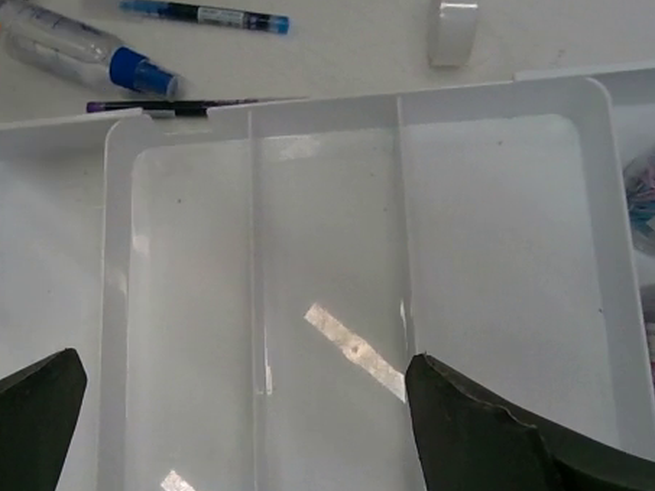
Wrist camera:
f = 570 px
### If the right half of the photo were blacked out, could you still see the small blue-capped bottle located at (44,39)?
Yes

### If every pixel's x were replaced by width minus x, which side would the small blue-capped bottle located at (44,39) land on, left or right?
Right

